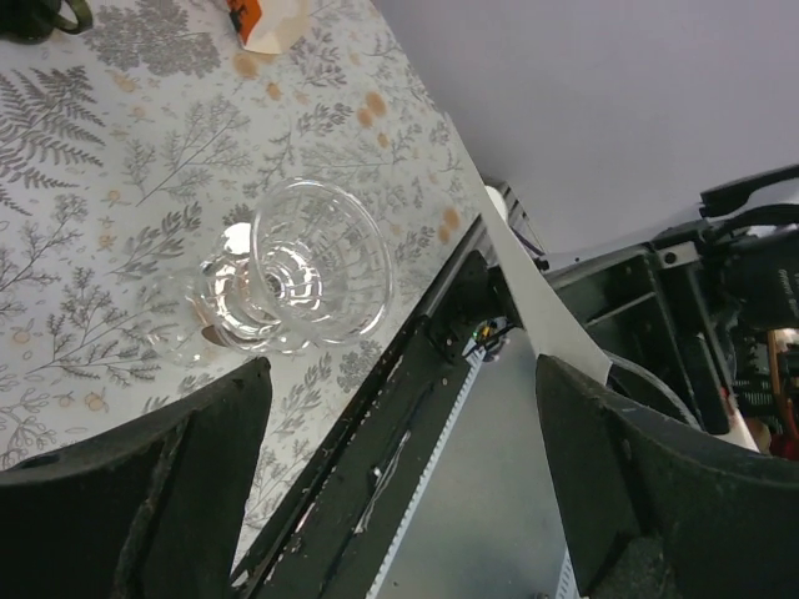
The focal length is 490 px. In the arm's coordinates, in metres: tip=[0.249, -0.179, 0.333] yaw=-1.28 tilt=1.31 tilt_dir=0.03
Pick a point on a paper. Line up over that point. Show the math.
Paper: at (556, 336)
Spot straight below the gripper: (113, 429)
Offset right in the picture ≈ 0.033 m
Offset up in the picture ≈ 0.008 m
Picture right, in the arm's axes = (cos(yaw), sin(yaw)) = (cos(-1.28), sin(-1.28)) = (0.287, -0.958)
Picture up, in the arm's axes = (-sin(yaw), cos(yaw)) = (0.958, 0.287)
Move = offset right × picture right + offset up × picture up = 0.033 × (0.287, -0.958) + 0.008 × (0.958, 0.287) = (0.017, -0.029) m
Target = tip + move = (0.249, -0.179) + (0.017, -0.029) = (0.266, -0.208) m
Distance to move = √(0.017² + (-0.029)²) = 0.034 m
Lined up to begin with (within 0.02 m)? 0.034 ≥ 0.02, so no
